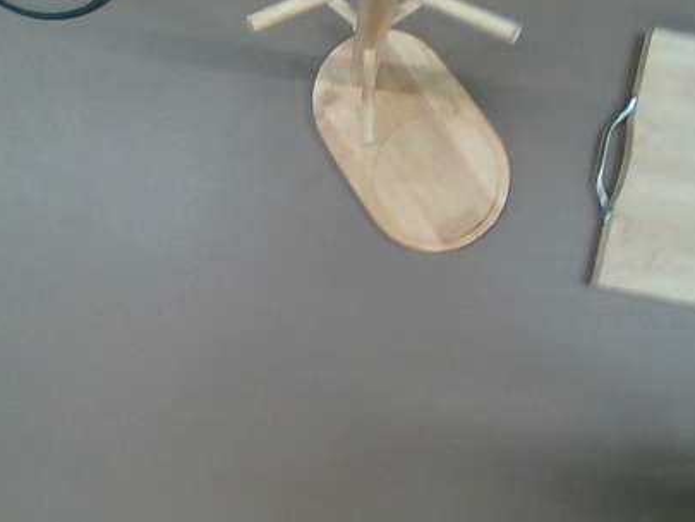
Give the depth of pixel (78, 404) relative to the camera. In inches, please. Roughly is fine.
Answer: 25
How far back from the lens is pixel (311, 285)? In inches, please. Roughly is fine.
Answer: 25
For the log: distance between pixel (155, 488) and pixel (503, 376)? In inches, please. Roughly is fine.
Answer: 14
